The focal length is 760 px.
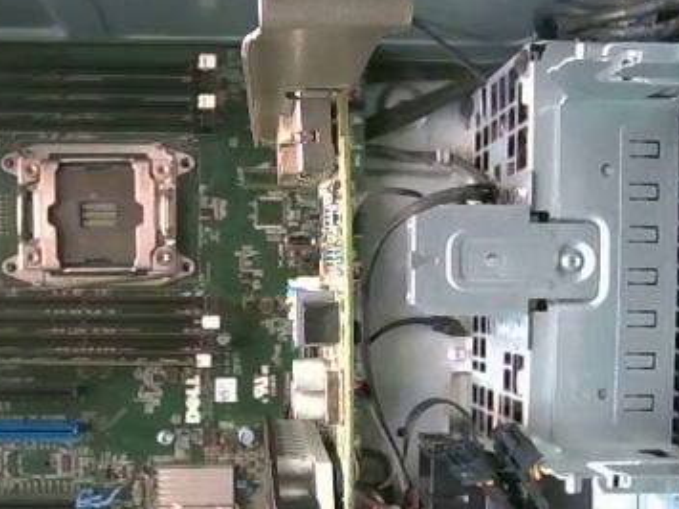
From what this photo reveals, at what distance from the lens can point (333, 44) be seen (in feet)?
0.452

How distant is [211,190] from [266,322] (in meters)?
0.077

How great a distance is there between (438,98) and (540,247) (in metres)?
0.129

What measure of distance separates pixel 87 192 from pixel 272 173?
10.0cm

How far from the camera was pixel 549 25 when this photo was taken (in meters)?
0.389

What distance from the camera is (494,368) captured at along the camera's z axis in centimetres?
39.1

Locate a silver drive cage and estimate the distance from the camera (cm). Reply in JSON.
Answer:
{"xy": [586, 251], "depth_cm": 34.8}

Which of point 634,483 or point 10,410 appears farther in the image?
point 10,410

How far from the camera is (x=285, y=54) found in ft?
0.458

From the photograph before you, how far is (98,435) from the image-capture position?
0.393 m

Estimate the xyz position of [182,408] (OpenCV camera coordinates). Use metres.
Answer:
(-0.086, 0.084, 0.401)

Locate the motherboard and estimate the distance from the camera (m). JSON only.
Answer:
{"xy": [46, 349], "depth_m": 0.390}

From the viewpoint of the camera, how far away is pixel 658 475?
290 mm

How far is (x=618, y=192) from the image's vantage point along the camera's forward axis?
35.1 cm

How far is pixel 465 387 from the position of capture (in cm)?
43.2

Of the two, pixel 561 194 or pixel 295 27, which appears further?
pixel 561 194

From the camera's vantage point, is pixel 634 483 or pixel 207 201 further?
pixel 207 201

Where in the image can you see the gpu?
(329,270)

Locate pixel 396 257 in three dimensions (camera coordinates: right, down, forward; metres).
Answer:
(0.031, 0.002, 0.426)

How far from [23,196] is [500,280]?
0.247 metres
